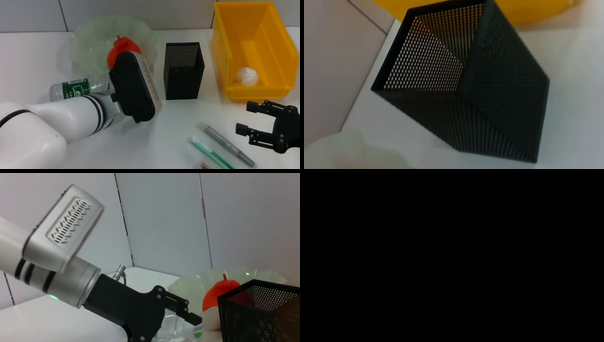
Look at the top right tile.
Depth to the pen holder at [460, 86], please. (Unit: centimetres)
16.9
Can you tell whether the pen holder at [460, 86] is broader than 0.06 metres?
yes
